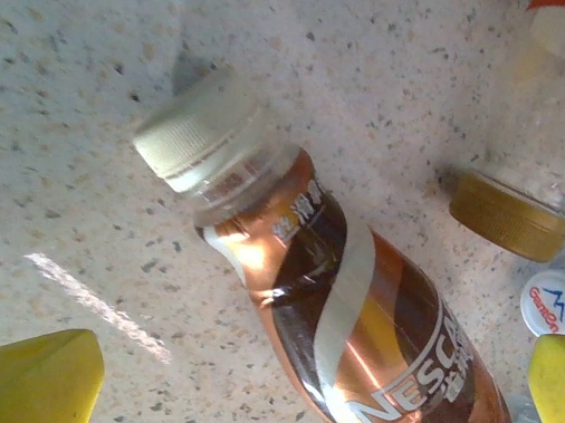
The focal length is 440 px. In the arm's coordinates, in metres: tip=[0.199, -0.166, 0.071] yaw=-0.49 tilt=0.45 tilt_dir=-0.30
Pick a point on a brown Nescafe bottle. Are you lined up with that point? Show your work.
Brown Nescafe bottle: pixel (369, 340)
Going straight down, the gripper lands at: (269, 285)
Gap right in the image: about 0.021 m
Gap up in the image: about -0.014 m
Image right, in the arm's axes = (cos(yaw), sin(yaw)) = (cos(-0.49), sin(-0.49)) = (0.882, -0.471)
Image up, in the arm's axes = (-sin(yaw), cos(yaw)) = (0.471, 0.882)
Move = gap right * image right + gap up * image up = 0.021 * (0.882, -0.471) + (-0.014) * (0.471, 0.882) = (0.012, -0.022) m
Target = tip + move = (0.199, -0.166) + (0.012, -0.022) = (0.211, -0.188) m
Length of the move = sqrt(0.012^2 + (-0.022)^2) = 0.025 m
Lined up (within 0.02 m)? 0.025 >= 0.02, so no
